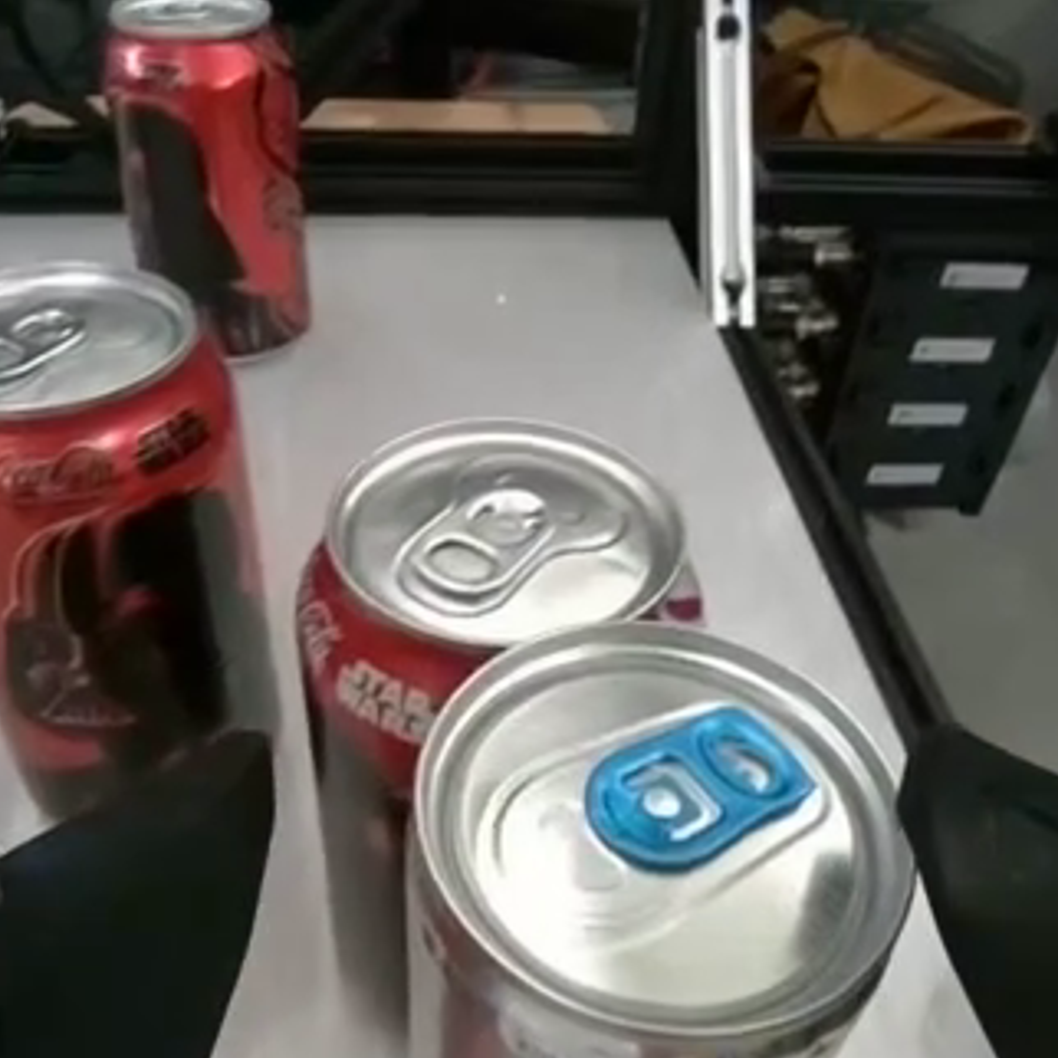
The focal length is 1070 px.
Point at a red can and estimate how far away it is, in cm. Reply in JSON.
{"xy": [198, 64], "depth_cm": 34.6}
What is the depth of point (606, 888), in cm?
9.9
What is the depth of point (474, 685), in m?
0.113
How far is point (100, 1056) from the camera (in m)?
0.070
